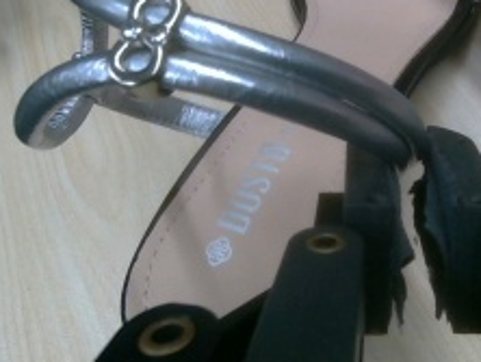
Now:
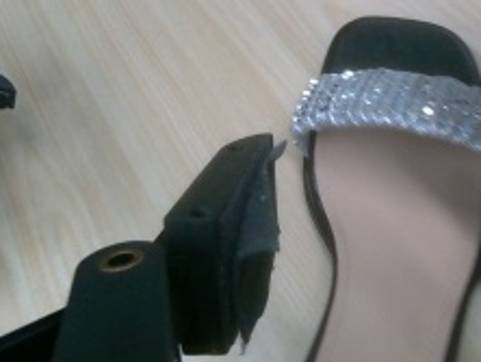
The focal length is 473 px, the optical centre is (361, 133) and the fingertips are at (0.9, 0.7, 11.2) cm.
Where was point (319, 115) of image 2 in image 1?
out of view
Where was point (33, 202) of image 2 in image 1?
[39, 9]
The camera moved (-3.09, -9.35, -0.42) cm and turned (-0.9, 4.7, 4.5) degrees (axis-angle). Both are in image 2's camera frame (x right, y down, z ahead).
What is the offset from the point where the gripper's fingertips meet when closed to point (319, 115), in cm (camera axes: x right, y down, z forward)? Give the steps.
Match in image 1: out of view, so can't triangulate
Depth ≈ 20.3 cm
Right of the camera = (x − centre x) × depth / focal length = (319 − 361) × 20.3 / 473 = -1.8 cm
Down from the camera = (y − centre y) × depth / focal length = (115 − 133) × 20.3 / 473 = -0.8 cm
From the fingertips = (right, down, depth) − fingertips = (-1.8, -0.8, 20.3) − (0.9, 0.7, 11.2) = (-2.7, -1.5, 9.1) cm
If I closed now, would that point be between the fingertips? no
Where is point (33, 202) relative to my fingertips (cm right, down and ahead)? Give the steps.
Match in image 1: (39, 9)
Lens distortion: small
With the camera's turn undone = (39, 9) rotated by (0.9, -4.7, -4.5) degrees = (-33, 22)
Disparity in y = 22 − 202 = -180 px
Pixels from centre = 22 − 133 = -111 px
Depth = (focal length × move down − pixels from centre × move ahead) / disparity = (473 × (-9.35) − (-111) × (-0.42)) / (-180) = (-4422.55 − 46.62) / (-180) = -4469.17 / (-180) = 24.8 cm
Right of the camera ≈ -17.4 cm
Down from the camera ≈ 3.6 cm
From the fingertips = (right, down, depth) − fingertips = (-17.4, 3.6, 24.8) − (0.9, 0.7, 11.2) = (-18.3, 2.9, 13.6) cm
If I closed now, would that point be between the fingertips? no
